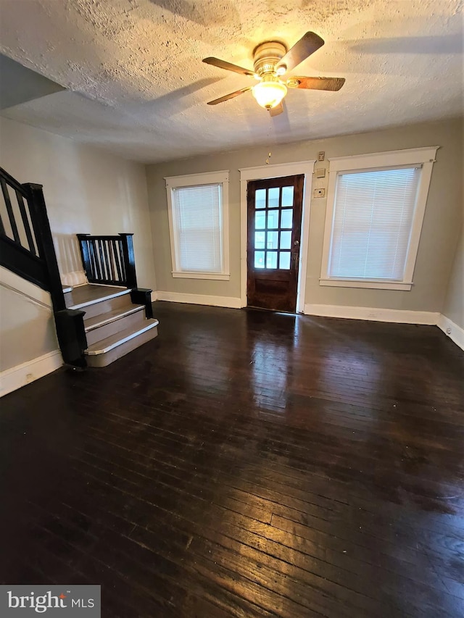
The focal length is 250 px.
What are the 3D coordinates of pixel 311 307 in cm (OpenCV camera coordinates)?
(134, -2, 429)

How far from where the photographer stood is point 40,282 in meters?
2.49

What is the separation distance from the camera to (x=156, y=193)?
485 cm

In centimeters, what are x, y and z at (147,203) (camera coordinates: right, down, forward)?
(-165, -206, 494)

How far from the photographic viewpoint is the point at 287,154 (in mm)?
3857

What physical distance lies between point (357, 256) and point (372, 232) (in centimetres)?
38

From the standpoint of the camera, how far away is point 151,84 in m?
2.21

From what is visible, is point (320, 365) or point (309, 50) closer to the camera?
point (309, 50)

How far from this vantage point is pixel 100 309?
3143 mm

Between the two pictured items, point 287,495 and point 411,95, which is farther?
point 411,95

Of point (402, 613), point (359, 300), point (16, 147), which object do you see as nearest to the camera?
point (402, 613)

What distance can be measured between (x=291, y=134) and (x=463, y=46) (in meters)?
1.91

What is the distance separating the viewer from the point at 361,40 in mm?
1737

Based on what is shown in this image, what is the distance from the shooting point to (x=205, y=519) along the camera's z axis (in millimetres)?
1278

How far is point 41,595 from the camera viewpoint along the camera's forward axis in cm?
104

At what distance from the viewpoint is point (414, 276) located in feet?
12.0

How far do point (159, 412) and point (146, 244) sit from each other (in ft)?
12.6

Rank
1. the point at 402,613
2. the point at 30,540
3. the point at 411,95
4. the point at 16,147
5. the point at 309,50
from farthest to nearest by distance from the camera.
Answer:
1. the point at 16,147
2. the point at 411,95
3. the point at 309,50
4. the point at 30,540
5. the point at 402,613

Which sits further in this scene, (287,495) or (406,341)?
(406,341)

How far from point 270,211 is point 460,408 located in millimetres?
3418

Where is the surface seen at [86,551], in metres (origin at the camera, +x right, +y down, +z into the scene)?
(-0.66, 1.11, 1.16)

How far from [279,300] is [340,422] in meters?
2.73

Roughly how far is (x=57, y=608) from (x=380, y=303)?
14.3 ft
